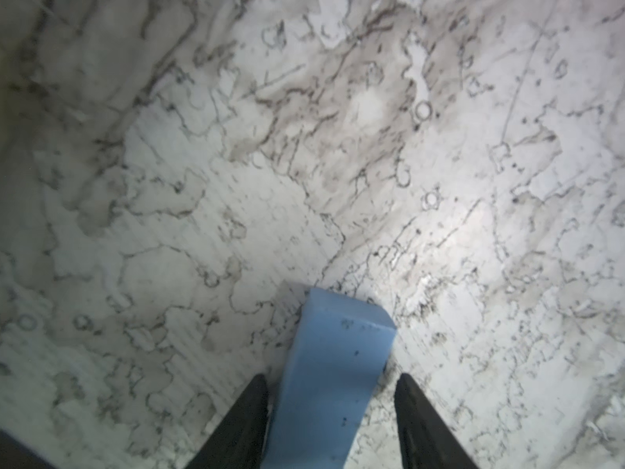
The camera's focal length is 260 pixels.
(1) How far is the spot at <595, 345> from me, looking through this camera (centimetres)? Just the number.
Solution: 10.3
(2) Point to the light-blue brick, then give the depth in centimetres.
Solution: <329, 366>, 8.0 cm
(3) is the camera less than 17 cm away from the spot at <99, 167>
Solution: Yes.
